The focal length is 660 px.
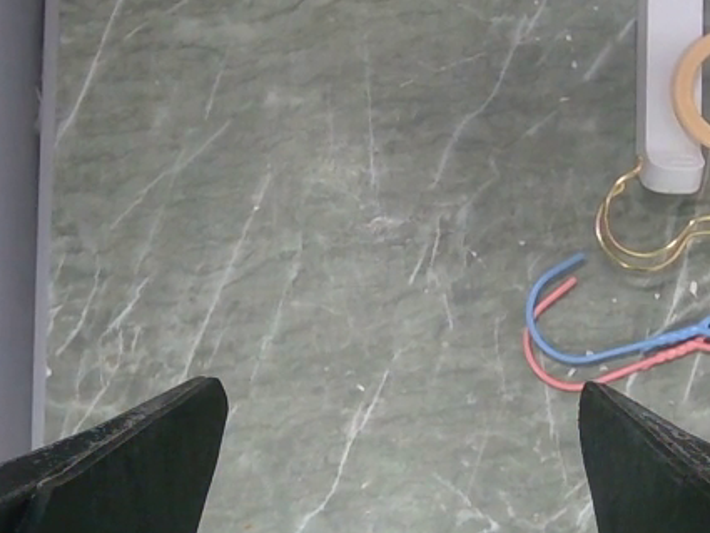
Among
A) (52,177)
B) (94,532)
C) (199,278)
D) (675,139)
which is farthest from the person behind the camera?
(52,177)

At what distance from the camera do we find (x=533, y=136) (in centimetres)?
36.3

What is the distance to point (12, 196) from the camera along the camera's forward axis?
0.415 metres

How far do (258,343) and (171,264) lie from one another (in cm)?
6.9

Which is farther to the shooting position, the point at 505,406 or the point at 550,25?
the point at 550,25

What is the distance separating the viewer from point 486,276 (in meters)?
0.358

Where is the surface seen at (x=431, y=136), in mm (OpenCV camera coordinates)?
(44, -73, 374)

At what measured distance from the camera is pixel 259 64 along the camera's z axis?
0.398 metres

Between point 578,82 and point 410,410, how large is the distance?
8.09 inches

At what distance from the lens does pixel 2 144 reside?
0.415 m

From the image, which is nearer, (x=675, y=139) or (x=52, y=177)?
(x=675, y=139)

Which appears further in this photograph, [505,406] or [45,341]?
[45,341]

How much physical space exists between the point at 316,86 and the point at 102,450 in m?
0.318

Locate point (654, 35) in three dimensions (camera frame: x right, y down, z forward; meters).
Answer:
(0.159, -0.122, 0.340)

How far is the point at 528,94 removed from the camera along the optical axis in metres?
0.367

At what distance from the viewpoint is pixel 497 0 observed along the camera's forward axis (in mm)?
377

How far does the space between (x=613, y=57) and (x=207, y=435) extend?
0.320m

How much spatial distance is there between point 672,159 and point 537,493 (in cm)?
19.0

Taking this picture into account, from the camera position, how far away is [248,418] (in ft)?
1.219

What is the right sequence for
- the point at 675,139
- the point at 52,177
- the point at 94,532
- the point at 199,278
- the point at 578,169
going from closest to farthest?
the point at 94,532 → the point at 675,139 → the point at 578,169 → the point at 199,278 → the point at 52,177

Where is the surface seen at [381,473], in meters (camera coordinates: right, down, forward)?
(0.015, 0.114, 0.354)

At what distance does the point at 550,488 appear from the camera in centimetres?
33.7

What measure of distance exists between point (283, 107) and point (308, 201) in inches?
2.25
